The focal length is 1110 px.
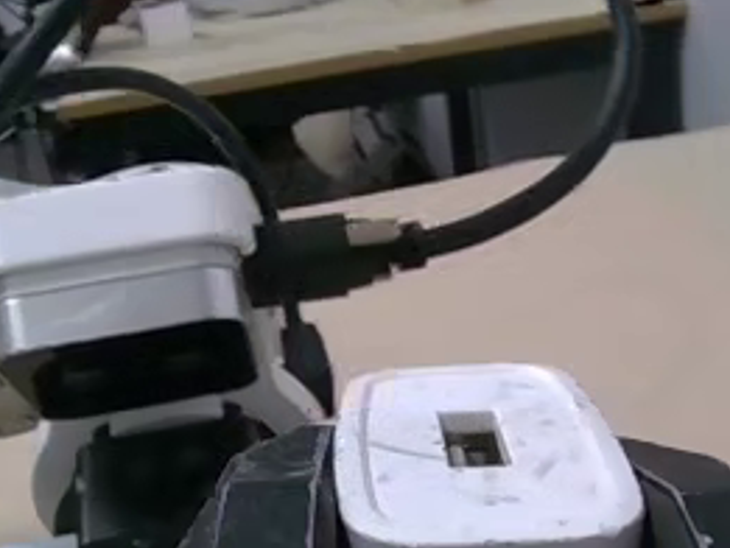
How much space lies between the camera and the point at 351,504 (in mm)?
77

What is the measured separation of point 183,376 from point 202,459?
0.079 feet

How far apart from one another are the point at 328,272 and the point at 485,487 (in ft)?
0.40

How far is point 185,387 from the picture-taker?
8.01 inches

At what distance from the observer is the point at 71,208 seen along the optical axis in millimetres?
178

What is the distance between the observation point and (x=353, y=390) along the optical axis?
0.09 meters

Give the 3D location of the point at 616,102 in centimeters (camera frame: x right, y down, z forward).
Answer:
(5.2, -3.5, 23.2)

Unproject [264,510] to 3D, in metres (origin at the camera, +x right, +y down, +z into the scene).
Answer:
(-0.007, 0.016, 0.075)

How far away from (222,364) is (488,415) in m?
0.12

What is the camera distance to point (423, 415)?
0.09 metres

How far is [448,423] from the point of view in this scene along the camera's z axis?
0.09 meters

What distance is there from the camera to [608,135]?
228 mm

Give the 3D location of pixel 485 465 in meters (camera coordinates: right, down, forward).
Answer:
(0.009, 0.015, 0.085)

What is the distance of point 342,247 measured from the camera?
197 mm

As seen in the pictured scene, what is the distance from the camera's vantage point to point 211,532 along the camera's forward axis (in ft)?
0.24
